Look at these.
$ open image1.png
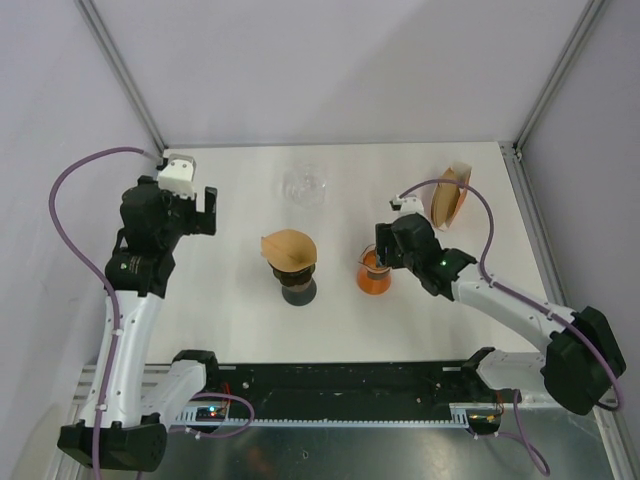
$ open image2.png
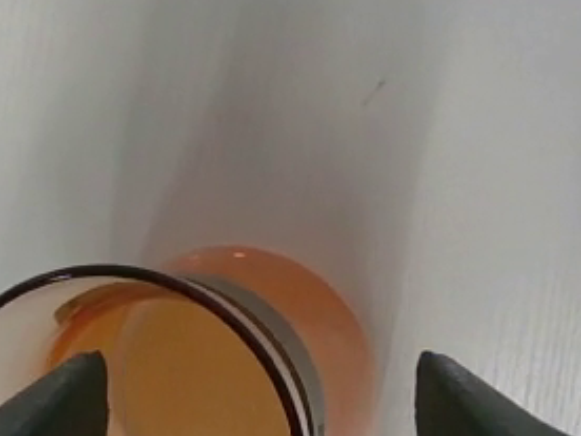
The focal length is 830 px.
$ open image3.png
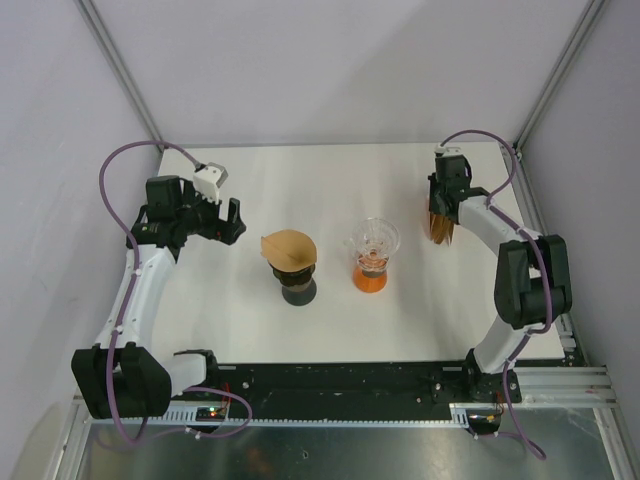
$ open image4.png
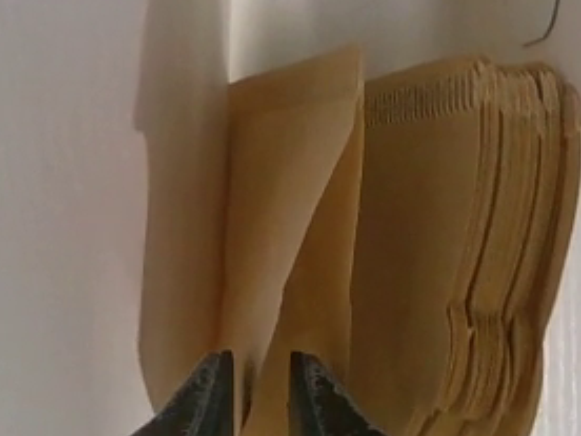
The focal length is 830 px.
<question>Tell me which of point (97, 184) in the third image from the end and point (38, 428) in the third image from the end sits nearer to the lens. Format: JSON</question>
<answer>{"estimate": "point (38, 428) in the third image from the end"}</answer>
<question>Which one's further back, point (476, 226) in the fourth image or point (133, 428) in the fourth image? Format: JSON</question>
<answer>{"estimate": "point (133, 428) in the fourth image"}</answer>
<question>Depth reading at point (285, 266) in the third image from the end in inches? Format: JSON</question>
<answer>{"estimate_in": 10.3}</answer>
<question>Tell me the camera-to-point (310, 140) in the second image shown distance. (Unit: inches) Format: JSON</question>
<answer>{"estimate_in": 10.5}</answer>
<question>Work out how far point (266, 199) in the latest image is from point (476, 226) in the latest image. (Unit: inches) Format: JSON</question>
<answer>{"estimate_in": 2.1}</answer>
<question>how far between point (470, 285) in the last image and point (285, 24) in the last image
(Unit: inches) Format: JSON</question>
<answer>{"estimate_in": 4.9}</answer>
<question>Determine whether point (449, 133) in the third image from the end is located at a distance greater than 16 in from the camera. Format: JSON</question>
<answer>{"estimate": false}</answer>
